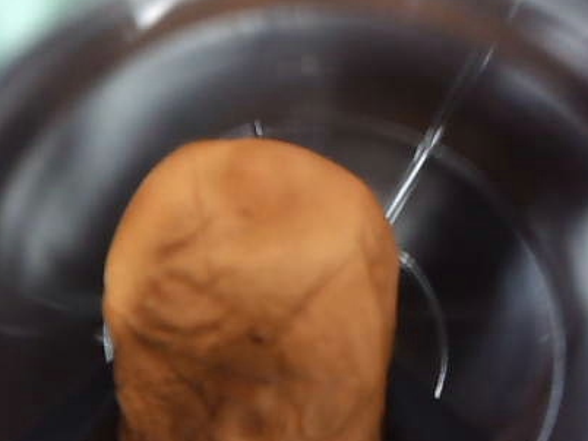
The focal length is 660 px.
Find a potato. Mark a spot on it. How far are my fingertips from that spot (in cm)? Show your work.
Where the fingertips would meet: at (248, 373), depth ≈ 12.3 cm
Potato: at (253, 350), depth ≈ 9.4 cm
Forward = object depth - fingertip depth = 9.4 - 12.3 = -2.9 cm
Right of the fingertips ≈ 0.1 cm
Down from the fingertips ≈ -1.0 cm
Distance = sqrt(forward^2 + right^2 + down^2) = sqrt((-2.9)^2 + 0.1^2 + (-1.0)^2) = 3.1 cm
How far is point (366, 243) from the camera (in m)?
0.098
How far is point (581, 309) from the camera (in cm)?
13.7
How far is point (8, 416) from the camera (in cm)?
14.1
